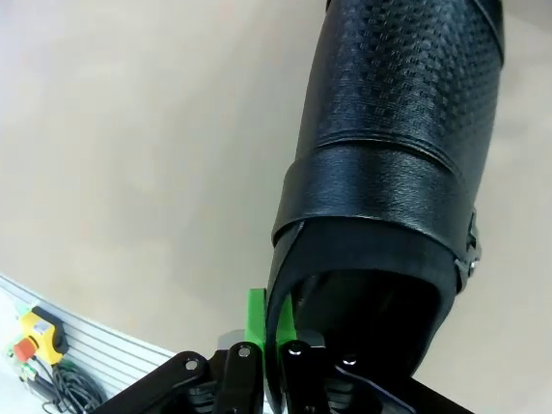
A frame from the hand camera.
the point at (287, 251)/the point at (155, 45) farther from lens:
the point at (155, 45)
measured depth of the point at (476, 70):
11.3 cm
depth order the point at (262, 141) vs the point at (93, 265) - farther:
the point at (93, 265)
